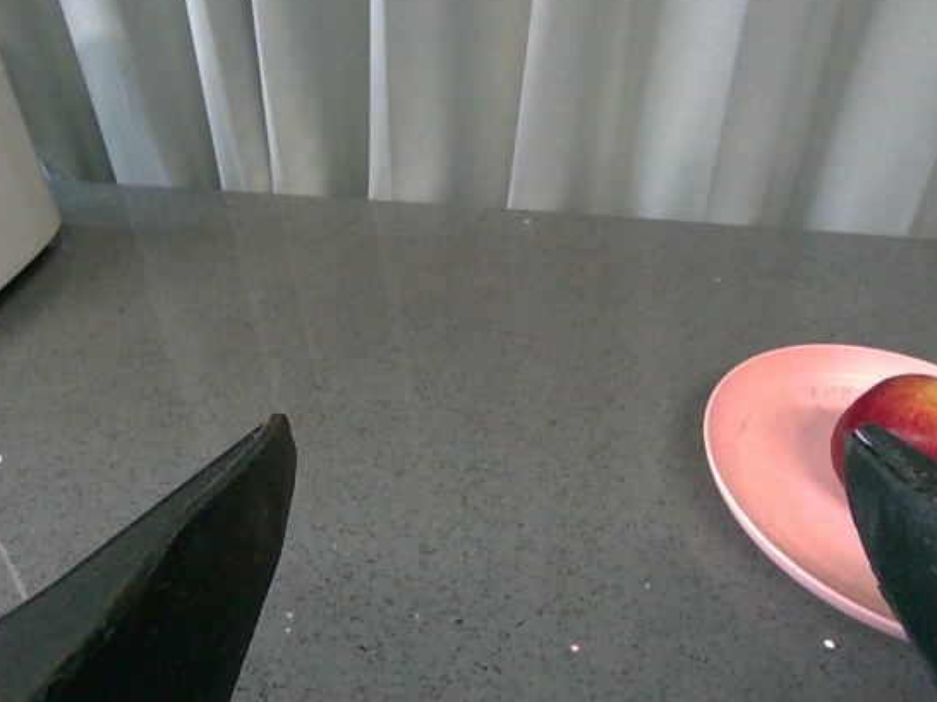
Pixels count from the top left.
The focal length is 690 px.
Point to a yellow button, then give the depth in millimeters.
Yellow button not found.
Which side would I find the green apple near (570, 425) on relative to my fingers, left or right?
Not in view.
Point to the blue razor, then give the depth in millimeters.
Not in this picture.
